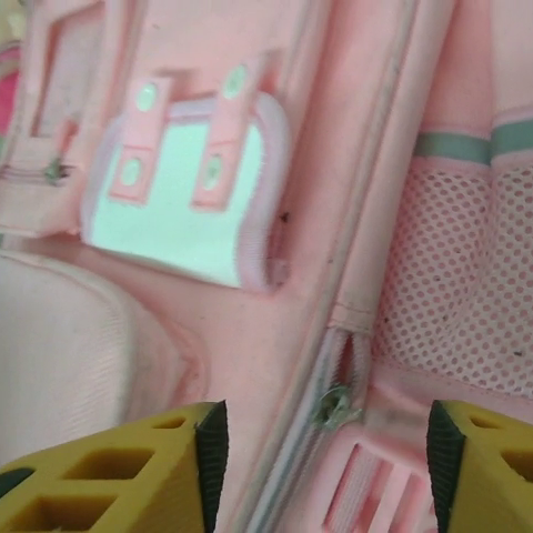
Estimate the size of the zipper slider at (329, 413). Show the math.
True size: about 1.3 cm
Endpoints: (314, 422), (351, 401)
Size in the image = sqrt((351 - 314)^2 + (422 - 401)^2) = 43 px
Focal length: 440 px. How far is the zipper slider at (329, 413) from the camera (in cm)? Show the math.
Distance from the camera = focal length * true size / size in the image = 440 * 1.3 / 43 = 13.3 cm
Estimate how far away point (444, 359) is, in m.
0.13
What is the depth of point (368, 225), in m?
0.14
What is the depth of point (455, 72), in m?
0.14
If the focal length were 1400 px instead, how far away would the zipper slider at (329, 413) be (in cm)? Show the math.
Distance from the camera = focal length * true size / size in the image = 1400 * 1.3 / 43 = 42.3 cm
